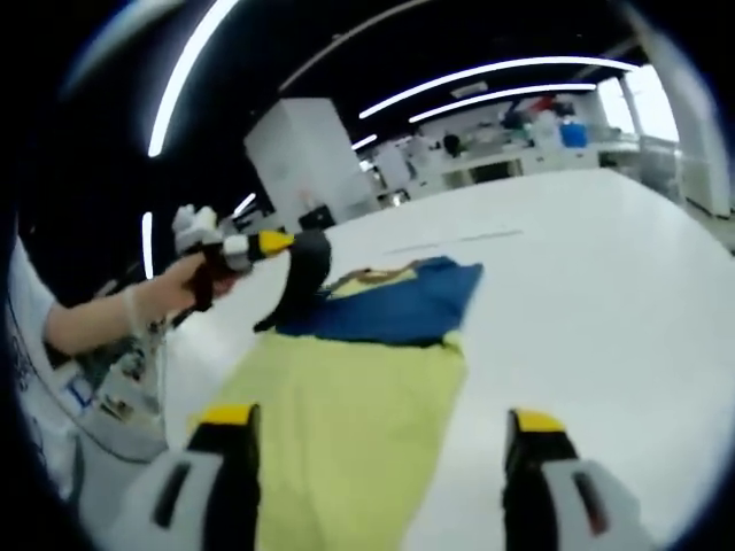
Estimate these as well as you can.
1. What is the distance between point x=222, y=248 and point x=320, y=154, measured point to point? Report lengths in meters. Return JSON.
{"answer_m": 2.912}
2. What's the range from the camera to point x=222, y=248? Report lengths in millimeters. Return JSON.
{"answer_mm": 276}
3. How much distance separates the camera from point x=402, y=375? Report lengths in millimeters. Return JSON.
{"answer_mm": 205}
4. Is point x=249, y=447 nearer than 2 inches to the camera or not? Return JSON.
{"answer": false}
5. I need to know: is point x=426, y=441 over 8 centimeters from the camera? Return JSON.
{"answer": true}
